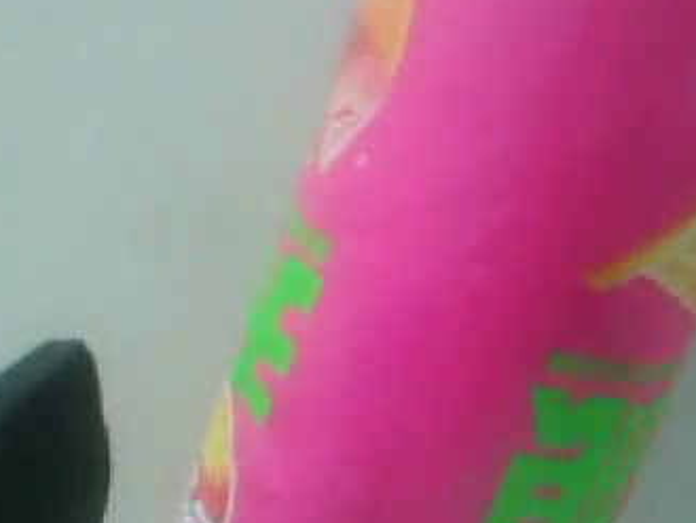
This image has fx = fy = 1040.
Operator: What's the offset between my fingertips and the pink tube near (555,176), per axis of my own frame?
Robot: 1 cm right; 4 cm up; 1 cm forward
